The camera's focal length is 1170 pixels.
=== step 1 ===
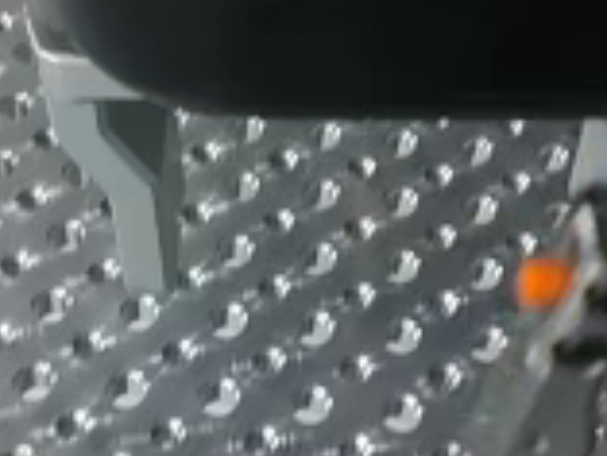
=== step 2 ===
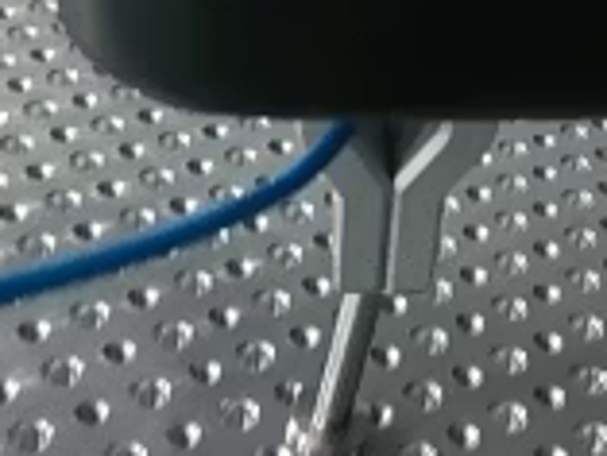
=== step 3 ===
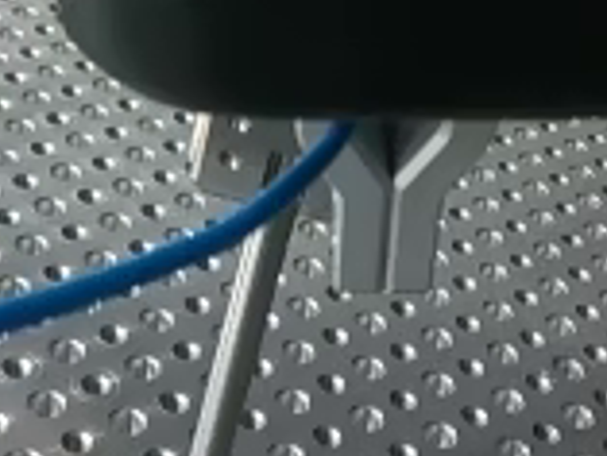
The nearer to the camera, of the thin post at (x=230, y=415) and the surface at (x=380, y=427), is the thin post at (x=230, y=415).
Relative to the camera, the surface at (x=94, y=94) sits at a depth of 41.1cm.
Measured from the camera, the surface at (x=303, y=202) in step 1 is 29.1cm away.
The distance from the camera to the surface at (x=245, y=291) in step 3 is 21.0cm.
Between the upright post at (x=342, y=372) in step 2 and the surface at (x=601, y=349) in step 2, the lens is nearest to the upright post at (x=342, y=372) in step 2.
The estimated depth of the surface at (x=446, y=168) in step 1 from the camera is 30.3cm.
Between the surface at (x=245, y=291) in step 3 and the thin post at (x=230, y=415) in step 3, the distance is 3.0cm.
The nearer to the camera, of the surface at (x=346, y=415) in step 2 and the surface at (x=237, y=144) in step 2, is the surface at (x=346, y=415) in step 2.
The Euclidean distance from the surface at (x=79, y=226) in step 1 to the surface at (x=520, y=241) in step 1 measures 10.8cm.
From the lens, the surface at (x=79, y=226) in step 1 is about 28.1cm away.
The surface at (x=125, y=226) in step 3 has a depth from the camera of 35.7cm.
